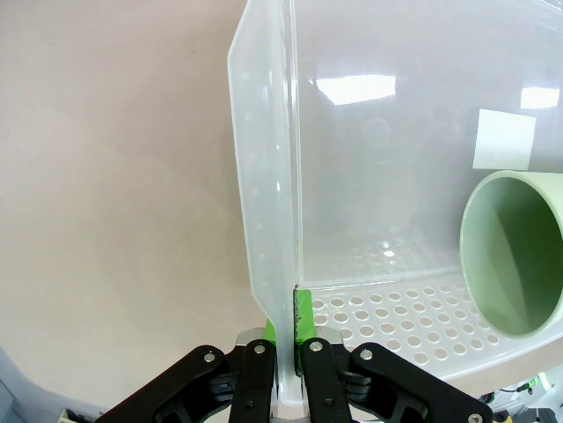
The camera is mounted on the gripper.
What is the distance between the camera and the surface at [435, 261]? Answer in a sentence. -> It's 8.0 inches away.
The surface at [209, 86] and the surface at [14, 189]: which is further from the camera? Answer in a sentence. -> That's the surface at [14, 189].
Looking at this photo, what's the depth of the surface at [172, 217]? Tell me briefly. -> 7.6 inches.
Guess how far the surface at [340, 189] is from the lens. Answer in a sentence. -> It's 7.1 inches away.
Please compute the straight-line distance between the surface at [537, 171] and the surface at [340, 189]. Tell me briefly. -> Estimated: 5.8 inches.
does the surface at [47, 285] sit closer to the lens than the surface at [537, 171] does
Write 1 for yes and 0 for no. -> 0
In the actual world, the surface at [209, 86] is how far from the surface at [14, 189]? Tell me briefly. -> Roughly 7.1 inches.
